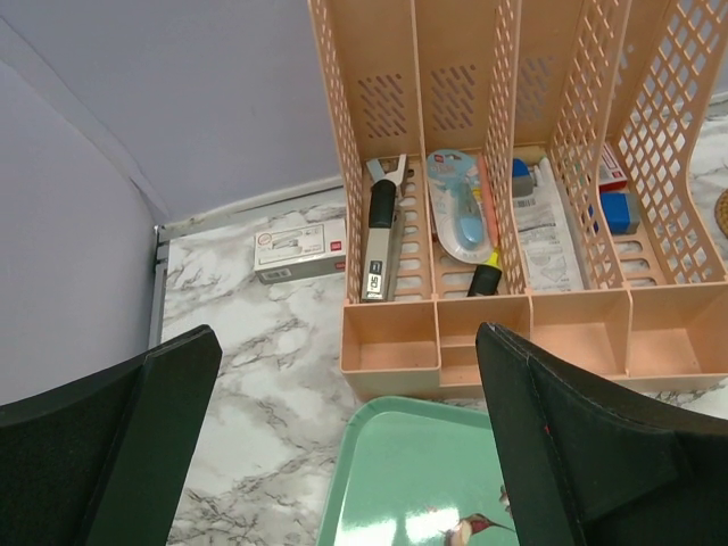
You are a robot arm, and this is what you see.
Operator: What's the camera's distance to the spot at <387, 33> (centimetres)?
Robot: Close to 44 centimetres.
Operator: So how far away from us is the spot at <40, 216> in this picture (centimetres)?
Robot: I'd say 41 centimetres.
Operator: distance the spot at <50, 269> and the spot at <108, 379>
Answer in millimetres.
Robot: It comes to 400 millimetres.
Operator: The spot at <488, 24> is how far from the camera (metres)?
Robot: 0.43 metres or so.
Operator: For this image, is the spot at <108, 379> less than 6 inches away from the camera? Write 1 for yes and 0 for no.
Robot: 1
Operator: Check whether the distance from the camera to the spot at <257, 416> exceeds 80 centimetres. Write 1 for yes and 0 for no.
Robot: 0
